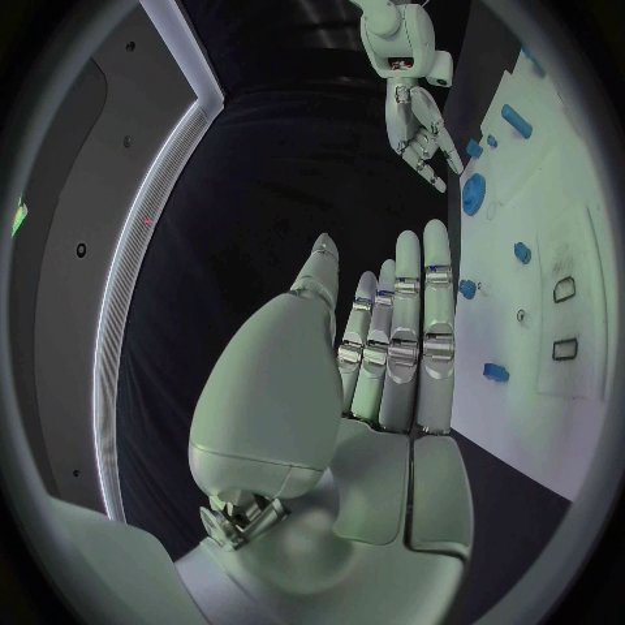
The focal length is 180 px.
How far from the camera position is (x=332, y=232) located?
61.9 centimetres

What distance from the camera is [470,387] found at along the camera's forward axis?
17.1 cm

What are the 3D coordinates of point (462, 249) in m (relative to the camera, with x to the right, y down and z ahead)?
(0.253, -0.089, 0.236)

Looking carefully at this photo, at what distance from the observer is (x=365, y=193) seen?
0.61m

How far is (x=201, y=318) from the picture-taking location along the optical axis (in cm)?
68.2

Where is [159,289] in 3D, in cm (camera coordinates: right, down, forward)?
(-88.3, -10.9, 76.2)

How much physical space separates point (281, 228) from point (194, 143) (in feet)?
3.69

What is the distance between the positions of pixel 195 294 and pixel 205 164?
0.71m

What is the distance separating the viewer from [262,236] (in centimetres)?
66.8

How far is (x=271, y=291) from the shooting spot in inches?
24.95

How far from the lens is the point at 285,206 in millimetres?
666

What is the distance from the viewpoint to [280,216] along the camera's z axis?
66.4cm

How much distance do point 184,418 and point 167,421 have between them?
5.87 inches

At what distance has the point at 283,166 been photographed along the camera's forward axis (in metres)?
0.70

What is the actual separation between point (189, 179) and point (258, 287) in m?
0.90

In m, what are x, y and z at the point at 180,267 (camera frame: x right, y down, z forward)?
(-0.704, -0.192, 0.748)

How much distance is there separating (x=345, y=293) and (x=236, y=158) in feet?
2.78

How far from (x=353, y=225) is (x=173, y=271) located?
2.988ft
